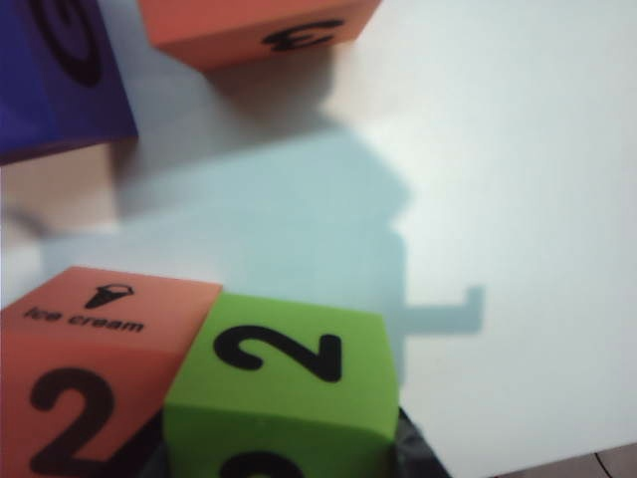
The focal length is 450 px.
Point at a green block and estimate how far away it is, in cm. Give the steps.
Position in the image: (284, 392)
Edge pixels: (172, 385), (396, 385)
Size in pixels = 396 - 172 = 224 px
Physical size ≈ 4.7 cm
Distance = focal length × physical size / size in pixels = 450 × 4.7 / 224 = 9.4 cm
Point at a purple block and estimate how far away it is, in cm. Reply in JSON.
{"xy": [63, 95], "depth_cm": 10.6}
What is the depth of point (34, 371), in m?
0.099
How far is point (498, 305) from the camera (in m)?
0.165
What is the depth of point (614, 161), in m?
0.154
